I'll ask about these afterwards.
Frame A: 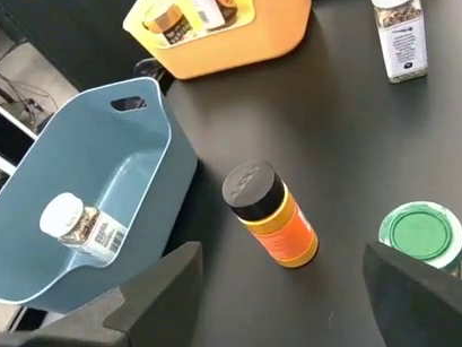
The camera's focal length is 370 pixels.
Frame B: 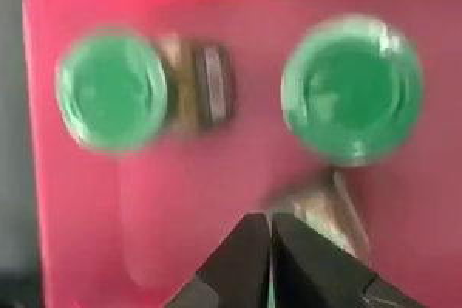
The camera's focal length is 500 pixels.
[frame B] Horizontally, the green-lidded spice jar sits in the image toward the left.
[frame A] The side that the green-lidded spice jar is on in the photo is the right.
